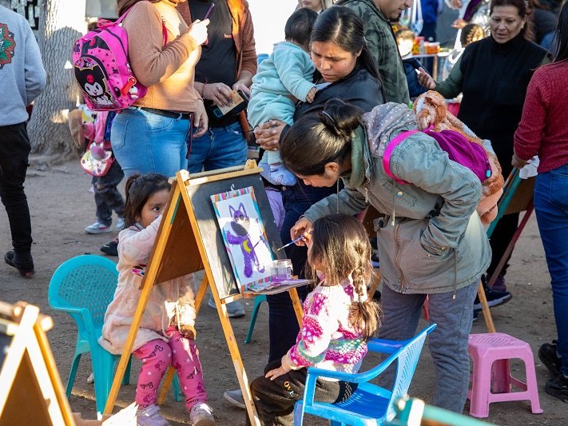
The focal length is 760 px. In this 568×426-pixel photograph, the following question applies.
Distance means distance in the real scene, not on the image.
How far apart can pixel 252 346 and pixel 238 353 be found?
1.49 meters

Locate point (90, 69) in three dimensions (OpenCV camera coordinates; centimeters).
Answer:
(-102, -76, 405)

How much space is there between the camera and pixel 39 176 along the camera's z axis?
965 cm

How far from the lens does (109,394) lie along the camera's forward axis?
139 inches

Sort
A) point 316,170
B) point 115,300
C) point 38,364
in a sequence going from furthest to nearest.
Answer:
point 115,300 → point 316,170 → point 38,364

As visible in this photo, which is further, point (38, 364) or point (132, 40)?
point (132, 40)

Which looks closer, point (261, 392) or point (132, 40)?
point (261, 392)

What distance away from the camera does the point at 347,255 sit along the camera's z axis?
297 centimetres

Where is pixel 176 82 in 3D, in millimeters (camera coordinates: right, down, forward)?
(-608, -740, 4345)

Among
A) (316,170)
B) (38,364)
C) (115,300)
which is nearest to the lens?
(38,364)

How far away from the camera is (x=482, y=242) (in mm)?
3254

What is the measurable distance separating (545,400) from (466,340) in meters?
1.20

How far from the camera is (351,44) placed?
3.58 metres

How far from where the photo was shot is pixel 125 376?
4168 mm

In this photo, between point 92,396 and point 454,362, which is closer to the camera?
point 454,362

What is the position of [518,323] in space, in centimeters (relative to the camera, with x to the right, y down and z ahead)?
(162, 76, 526)

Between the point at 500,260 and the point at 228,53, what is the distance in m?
2.37

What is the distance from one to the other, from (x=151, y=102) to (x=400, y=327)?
6.22 ft

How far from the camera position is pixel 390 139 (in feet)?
9.68

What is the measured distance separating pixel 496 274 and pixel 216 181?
264cm

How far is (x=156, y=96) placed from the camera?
14.0 feet

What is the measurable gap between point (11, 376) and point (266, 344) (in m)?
3.07

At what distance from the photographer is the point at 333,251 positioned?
9.73 ft
